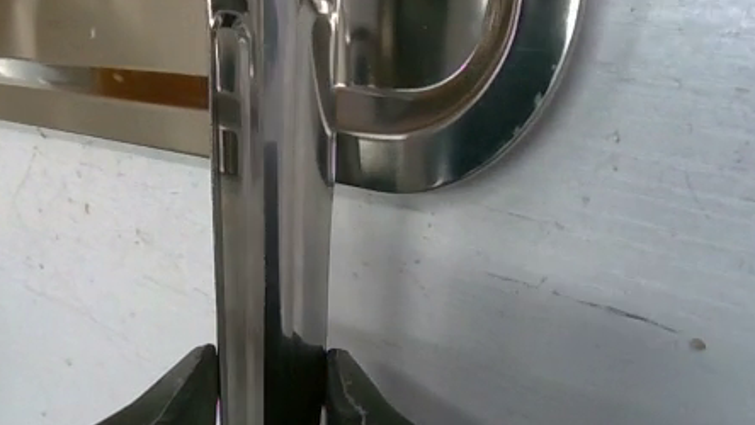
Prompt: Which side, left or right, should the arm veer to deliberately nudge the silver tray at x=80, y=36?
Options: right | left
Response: left

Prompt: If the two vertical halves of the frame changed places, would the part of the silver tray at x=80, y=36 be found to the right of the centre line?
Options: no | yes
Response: yes

